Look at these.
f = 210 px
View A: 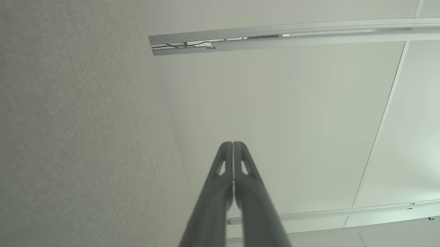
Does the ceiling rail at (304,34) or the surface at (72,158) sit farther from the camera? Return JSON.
{"value": "ceiling rail at (304,34)"}
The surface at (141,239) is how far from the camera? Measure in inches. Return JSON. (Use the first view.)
{"value_in": 13.5}
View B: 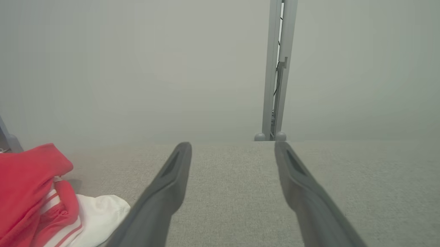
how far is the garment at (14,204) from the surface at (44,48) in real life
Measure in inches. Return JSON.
{"value_in": 24.5}
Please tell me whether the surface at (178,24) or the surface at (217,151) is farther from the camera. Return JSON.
{"value": "surface at (178,24)"}
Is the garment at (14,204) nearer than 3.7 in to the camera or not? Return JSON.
{"value": false}
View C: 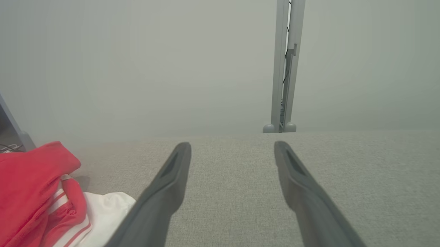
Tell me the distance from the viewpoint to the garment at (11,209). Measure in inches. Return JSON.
{"value_in": 8.4}
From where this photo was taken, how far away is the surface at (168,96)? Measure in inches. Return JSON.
{"value_in": 27.4}
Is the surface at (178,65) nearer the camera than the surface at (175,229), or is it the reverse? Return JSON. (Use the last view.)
{"value": "surface at (175,229)"}
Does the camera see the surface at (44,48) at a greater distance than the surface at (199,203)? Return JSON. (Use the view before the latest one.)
{"value": true}
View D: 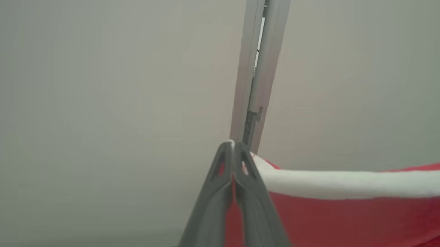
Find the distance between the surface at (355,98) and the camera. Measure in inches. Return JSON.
{"value_in": 17.5}
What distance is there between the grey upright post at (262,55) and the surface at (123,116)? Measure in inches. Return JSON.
{"value_in": 10.5}
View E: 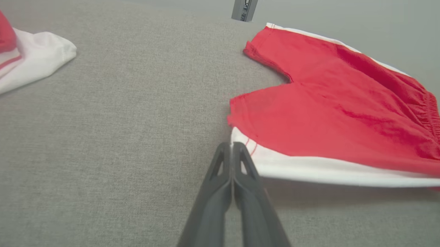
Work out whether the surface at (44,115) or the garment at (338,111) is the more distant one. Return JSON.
{"value": "garment at (338,111)"}
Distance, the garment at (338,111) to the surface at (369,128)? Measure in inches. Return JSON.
{"value_in": 1.8}
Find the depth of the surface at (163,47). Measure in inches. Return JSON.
{"value_in": 11.6}
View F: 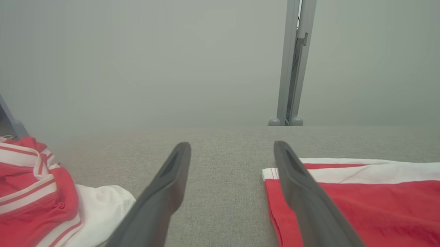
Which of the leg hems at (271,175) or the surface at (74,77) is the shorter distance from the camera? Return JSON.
{"value": "leg hems at (271,175)"}
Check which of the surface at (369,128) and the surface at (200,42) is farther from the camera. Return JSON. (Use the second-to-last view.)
{"value": "surface at (200,42)"}
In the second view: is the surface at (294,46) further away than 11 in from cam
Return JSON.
{"value": true}
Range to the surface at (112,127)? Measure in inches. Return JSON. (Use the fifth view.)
{"value_in": 8.2}
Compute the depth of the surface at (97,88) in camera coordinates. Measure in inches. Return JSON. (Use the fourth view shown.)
{"value_in": 13.6}
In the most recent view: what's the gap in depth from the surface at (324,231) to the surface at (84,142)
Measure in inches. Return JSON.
{"value_in": 13.6}
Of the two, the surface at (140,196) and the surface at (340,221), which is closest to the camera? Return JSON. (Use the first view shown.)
{"value": "surface at (140,196)"}
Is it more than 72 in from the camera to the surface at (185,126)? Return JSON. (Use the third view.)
{"value": false}
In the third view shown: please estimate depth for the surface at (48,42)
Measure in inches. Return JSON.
{"value_in": 25.5}
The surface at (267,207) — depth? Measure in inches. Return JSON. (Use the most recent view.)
{"value_in": 8.7}
